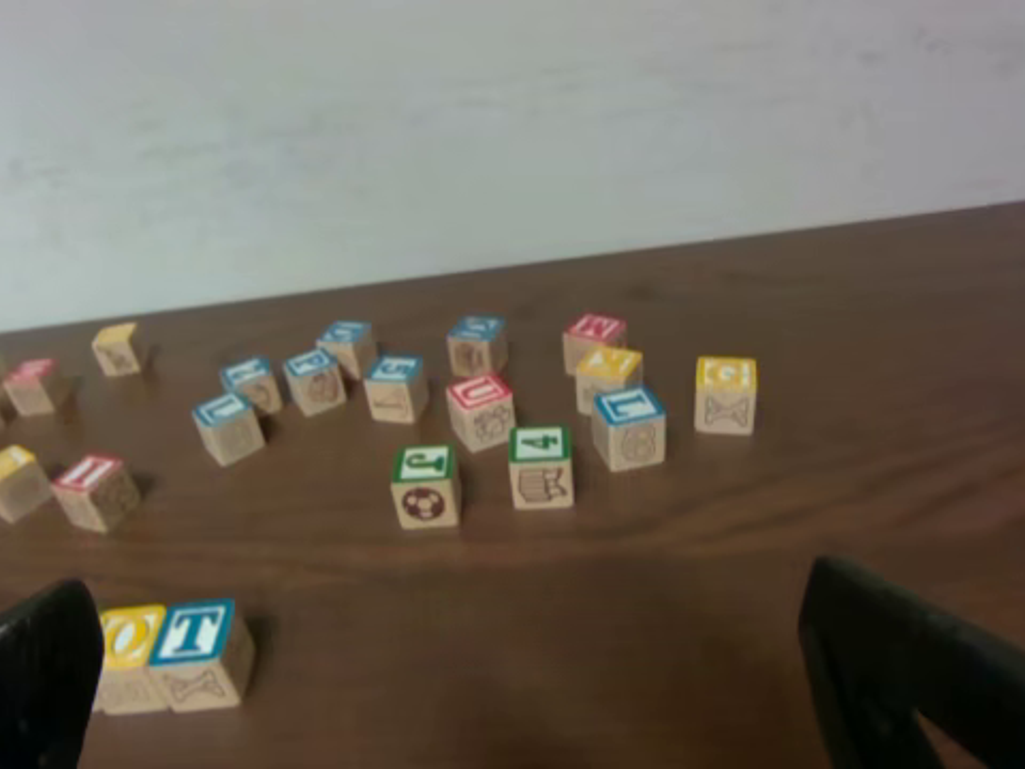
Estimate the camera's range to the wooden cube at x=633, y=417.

It's roughly 352 mm from the lens.

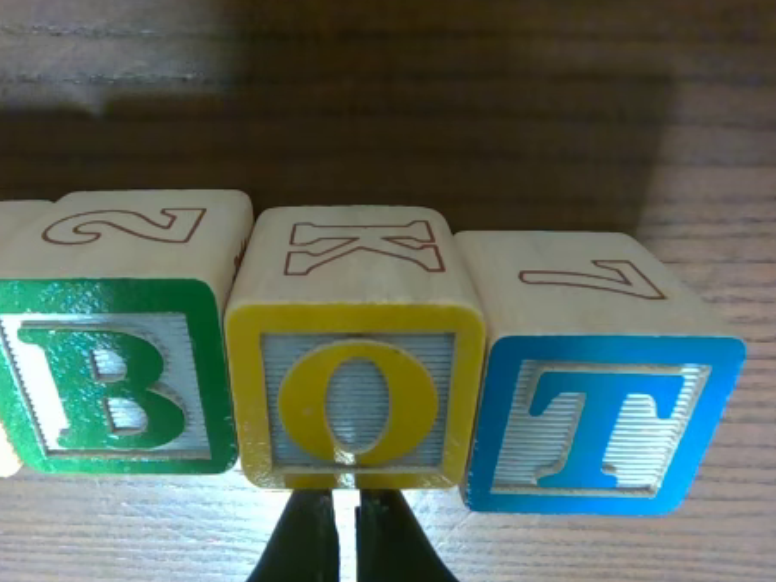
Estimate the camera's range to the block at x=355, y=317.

It's roughly 62 mm from the lens.

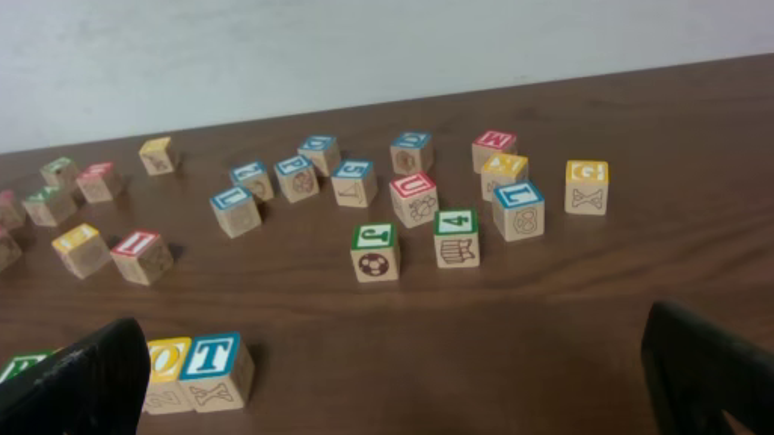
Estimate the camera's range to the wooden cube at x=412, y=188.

It's roughly 391 mm from the lens.

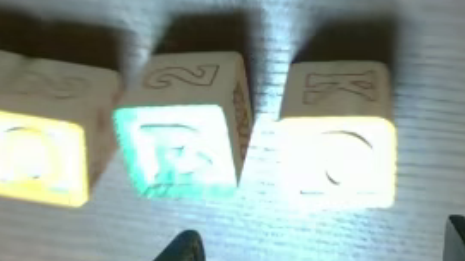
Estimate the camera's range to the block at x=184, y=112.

It's roughly 144 mm from the lens.

